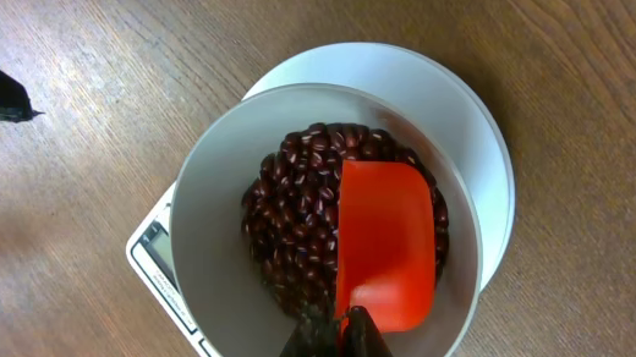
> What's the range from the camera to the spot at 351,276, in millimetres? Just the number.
114
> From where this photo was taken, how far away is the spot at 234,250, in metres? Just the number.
0.192
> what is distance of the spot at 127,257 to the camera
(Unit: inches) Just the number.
10.5
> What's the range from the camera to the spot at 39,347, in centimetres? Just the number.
33.1
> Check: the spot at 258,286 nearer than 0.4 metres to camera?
Yes.
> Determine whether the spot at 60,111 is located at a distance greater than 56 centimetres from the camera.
No.
